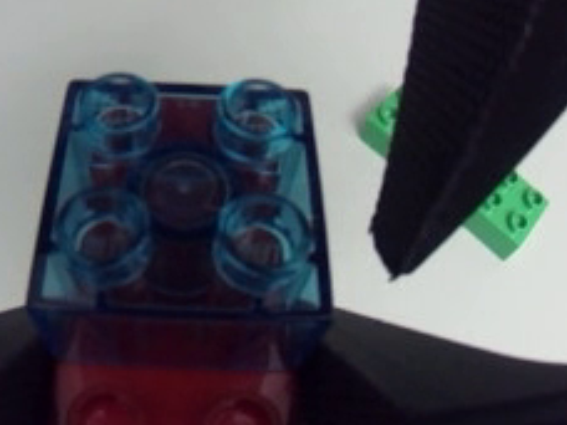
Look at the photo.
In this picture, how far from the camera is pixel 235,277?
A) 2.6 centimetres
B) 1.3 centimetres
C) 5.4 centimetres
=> C)
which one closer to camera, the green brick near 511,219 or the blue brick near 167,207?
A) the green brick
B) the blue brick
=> B)
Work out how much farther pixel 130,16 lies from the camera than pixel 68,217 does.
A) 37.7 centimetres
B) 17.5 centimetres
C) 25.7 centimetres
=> C)
